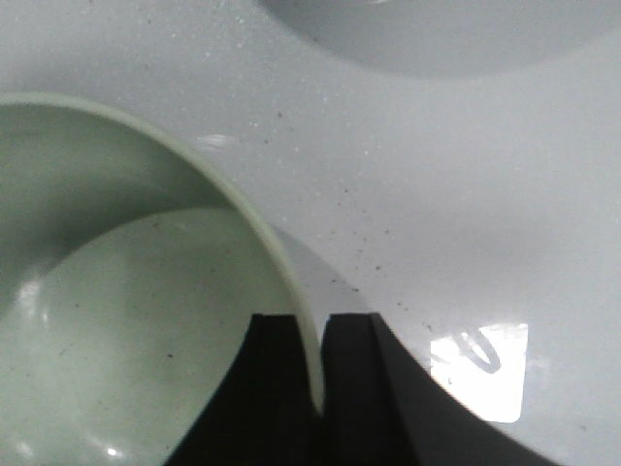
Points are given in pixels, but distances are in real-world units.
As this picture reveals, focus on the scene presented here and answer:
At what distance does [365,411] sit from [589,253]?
105mm

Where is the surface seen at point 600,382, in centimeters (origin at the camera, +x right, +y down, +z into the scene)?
(9.2, 5.1, 15.2)

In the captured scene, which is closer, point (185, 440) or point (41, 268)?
point (185, 440)

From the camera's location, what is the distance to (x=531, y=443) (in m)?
0.156

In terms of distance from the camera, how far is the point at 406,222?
15.4cm

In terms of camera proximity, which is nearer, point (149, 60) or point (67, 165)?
point (67, 165)

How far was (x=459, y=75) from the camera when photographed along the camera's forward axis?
0.489ft

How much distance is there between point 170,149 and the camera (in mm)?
148

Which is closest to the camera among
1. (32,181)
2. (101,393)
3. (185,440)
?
(185,440)

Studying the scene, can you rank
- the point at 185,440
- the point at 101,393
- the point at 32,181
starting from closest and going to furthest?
1. the point at 185,440
2. the point at 32,181
3. the point at 101,393

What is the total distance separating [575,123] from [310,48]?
3.33 inches

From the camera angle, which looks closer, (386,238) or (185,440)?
(185,440)

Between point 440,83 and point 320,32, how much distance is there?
4.1 centimetres

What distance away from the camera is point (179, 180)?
149mm

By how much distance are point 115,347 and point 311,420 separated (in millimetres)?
104

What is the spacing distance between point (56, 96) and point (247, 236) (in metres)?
0.082

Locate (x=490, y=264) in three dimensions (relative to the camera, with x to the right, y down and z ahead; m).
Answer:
(0.058, 0.014, 0.153)

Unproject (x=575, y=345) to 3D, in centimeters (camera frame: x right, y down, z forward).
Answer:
(8.4, 3.9, 15.2)

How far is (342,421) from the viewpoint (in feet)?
0.256

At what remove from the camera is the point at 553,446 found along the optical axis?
0.155 m

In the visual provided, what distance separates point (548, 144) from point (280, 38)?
0.090 m

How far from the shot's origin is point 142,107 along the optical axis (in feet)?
0.531

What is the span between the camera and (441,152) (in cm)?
15.1
